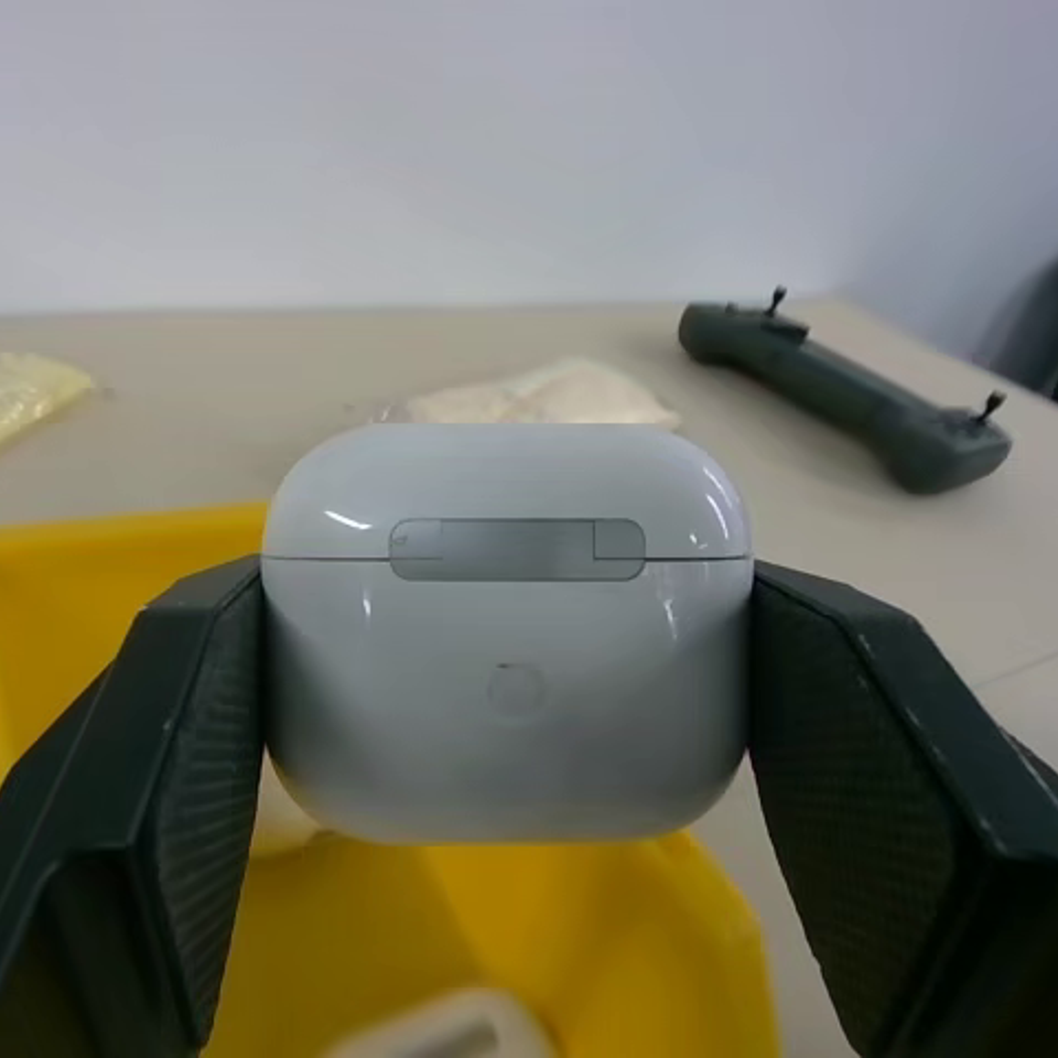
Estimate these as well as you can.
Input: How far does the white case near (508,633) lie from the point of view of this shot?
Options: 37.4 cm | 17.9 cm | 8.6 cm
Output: 8.6 cm
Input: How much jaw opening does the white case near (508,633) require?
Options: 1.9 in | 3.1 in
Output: 1.9 in
